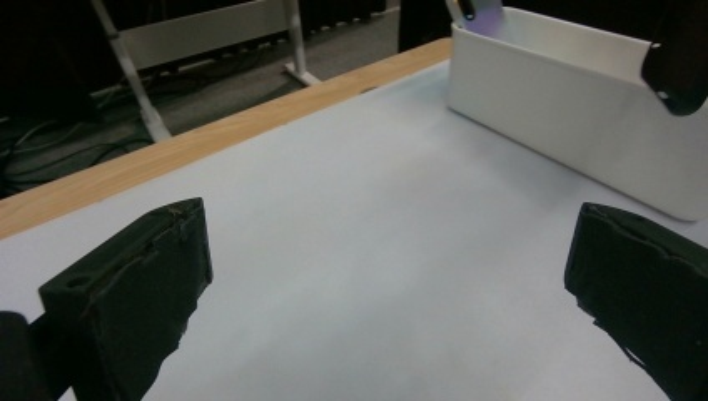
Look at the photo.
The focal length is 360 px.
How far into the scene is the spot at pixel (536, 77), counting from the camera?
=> From where the picture was taken, the spot at pixel (536, 77) is about 32.5cm away.
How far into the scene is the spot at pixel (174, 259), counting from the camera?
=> From where the picture was taken, the spot at pixel (174, 259) is about 7.4cm away.
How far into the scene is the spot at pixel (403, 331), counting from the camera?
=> From where the picture was taken, the spot at pixel (403, 331) is about 23.5cm away.
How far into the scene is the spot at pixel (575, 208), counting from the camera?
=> From where the picture was taken, the spot at pixel (575, 208) is about 31.1cm away.
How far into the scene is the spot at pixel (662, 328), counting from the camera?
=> From where the picture was taken, the spot at pixel (662, 328) is about 6.8cm away.
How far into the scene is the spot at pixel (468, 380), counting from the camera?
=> From where the picture was taken, the spot at pixel (468, 380) is about 21.2cm away.
